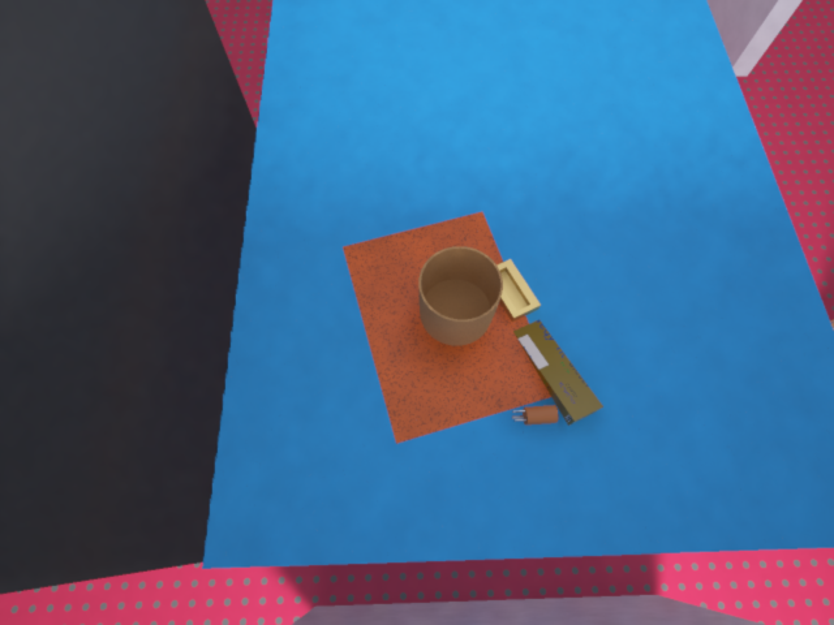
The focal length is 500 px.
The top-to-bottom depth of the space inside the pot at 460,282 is 10 cm.
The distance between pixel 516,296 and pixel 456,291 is 10 cm.
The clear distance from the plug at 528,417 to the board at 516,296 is 14 cm.
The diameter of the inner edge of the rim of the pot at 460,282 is 11 cm.
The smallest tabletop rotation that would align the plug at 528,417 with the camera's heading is 86°.
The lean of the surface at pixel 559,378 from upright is 79°.
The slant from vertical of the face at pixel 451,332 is 1°.
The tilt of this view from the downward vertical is 23°.
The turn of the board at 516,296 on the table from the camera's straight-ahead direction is 27°.
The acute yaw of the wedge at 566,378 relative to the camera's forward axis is 25°.
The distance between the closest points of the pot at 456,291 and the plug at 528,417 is 12 cm.
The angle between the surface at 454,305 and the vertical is 90°.
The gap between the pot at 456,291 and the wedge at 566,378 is 4 cm.
